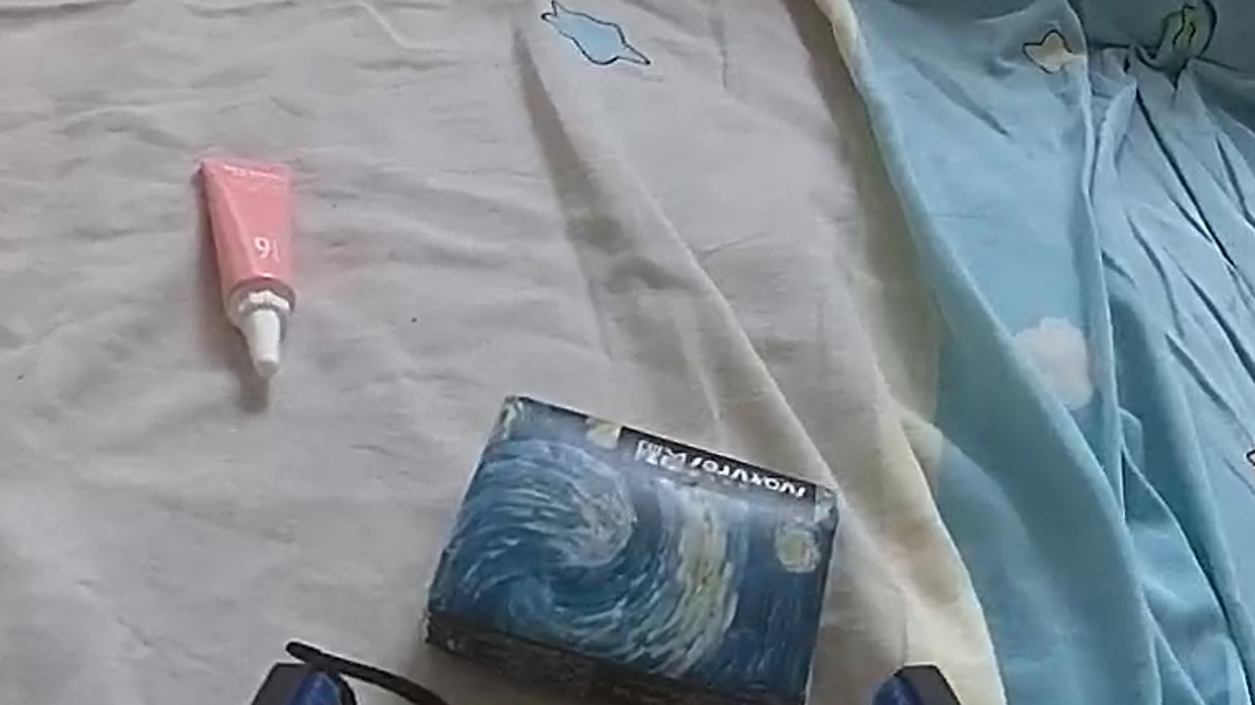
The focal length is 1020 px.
- Which half of the picture would contain the pink tube at x=249, y=193, right or left, after a flip that keeps the left and right edges where they are?
- Left.
- Within the frame, could more equal-width items be lined up side by side to the right of the pink tube at x=249, y=193 than to its left?
- Yes.
